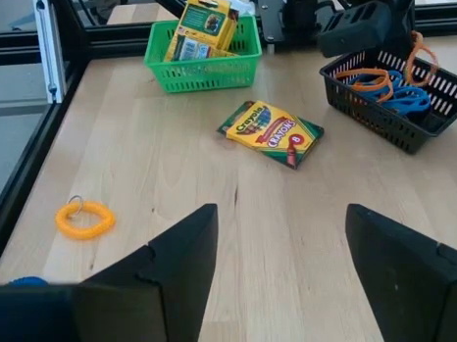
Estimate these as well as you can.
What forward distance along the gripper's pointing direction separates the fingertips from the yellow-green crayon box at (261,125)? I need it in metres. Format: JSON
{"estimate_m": 0.289}
